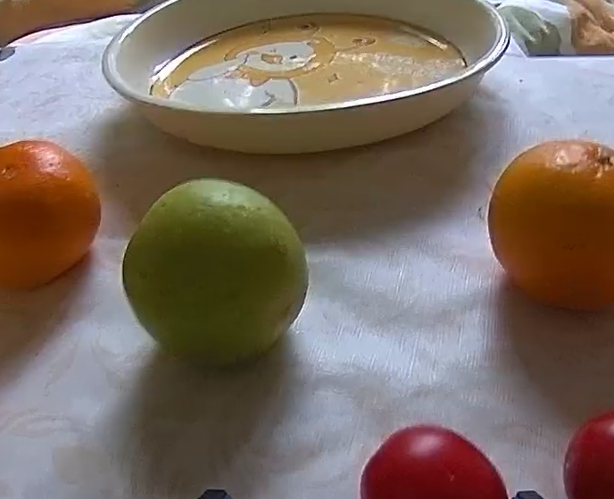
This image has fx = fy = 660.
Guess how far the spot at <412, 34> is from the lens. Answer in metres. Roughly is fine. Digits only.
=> 0.37
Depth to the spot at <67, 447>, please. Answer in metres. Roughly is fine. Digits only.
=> 0.18
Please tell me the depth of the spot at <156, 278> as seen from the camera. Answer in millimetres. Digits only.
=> 178
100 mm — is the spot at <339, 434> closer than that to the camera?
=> no
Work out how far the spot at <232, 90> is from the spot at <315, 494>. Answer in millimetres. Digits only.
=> 221
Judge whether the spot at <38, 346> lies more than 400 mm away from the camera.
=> no
